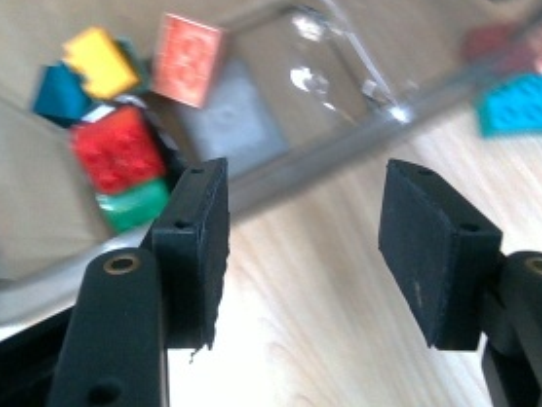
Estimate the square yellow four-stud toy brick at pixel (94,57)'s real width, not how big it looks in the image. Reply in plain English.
I'd estimate 0.02m.
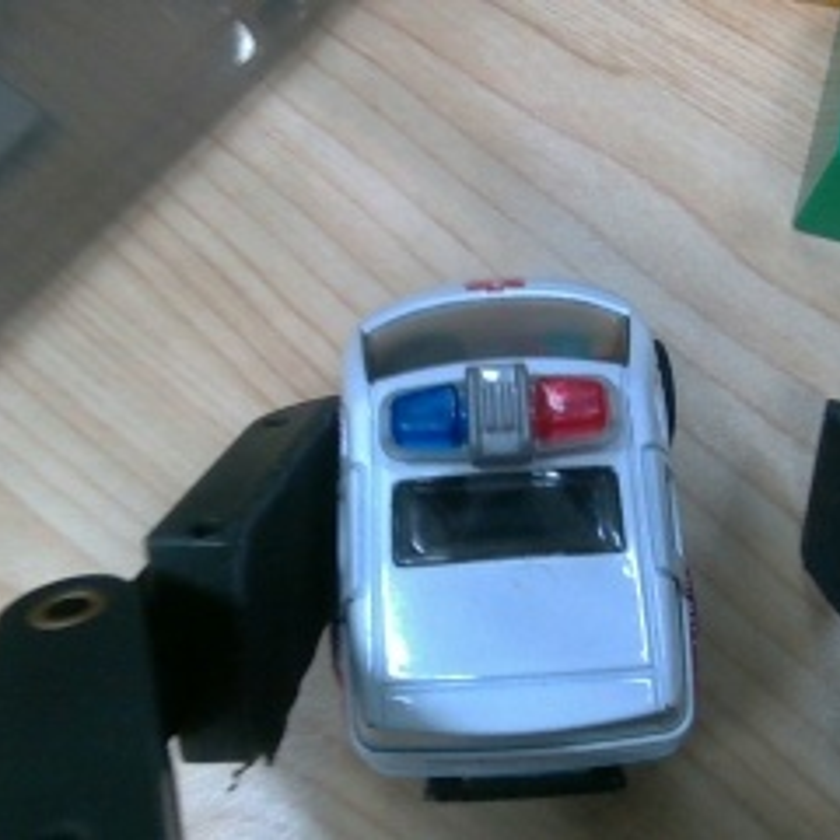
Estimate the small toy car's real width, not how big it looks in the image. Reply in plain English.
I'd estimate 0.03m.
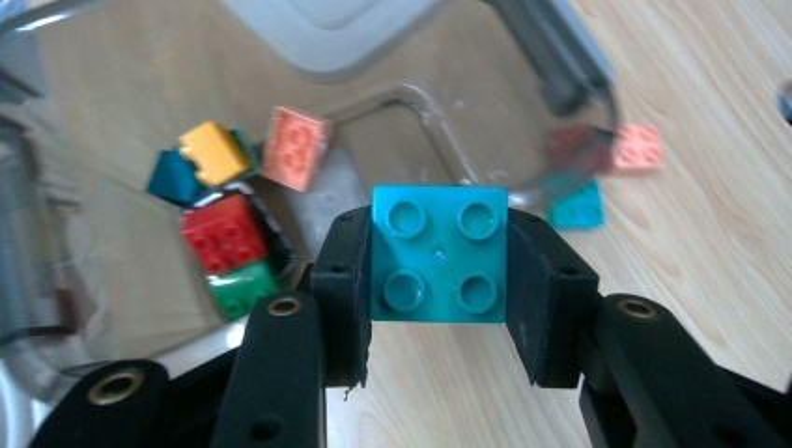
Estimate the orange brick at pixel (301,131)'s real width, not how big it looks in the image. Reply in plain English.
I'd estimate 0.04m.
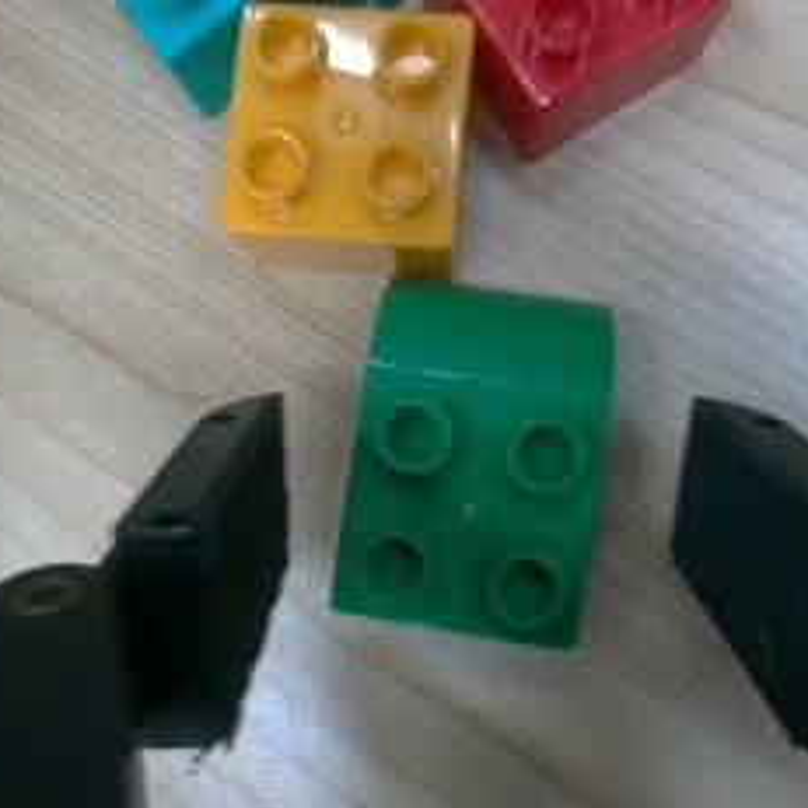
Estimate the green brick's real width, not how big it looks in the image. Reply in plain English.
I'd estimate 0.03m.
